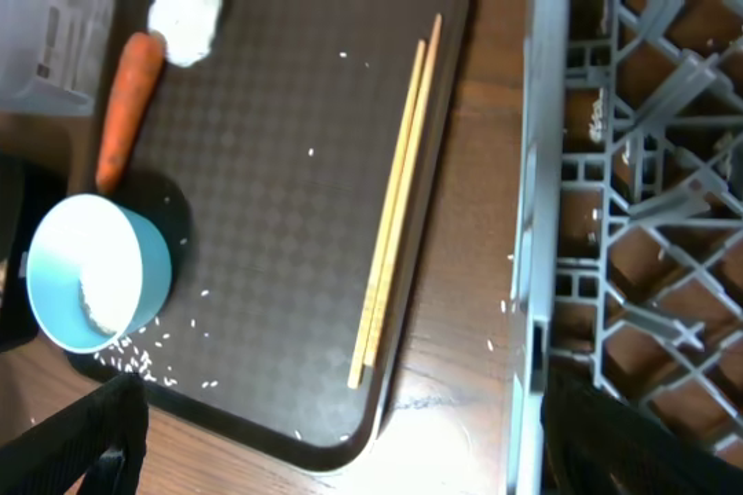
<question>What move in the gripper's own frame would carry the fingertips to the carrot at 142,57?</question>
<answer>left by 6.6 inches, up by 2.4 inches, forward by 12.3 inches</answer>
<question>Q: how far are the fingertips from the dark brown serving tray at 259,178?</question>
<answer>10.6 inches</answer>
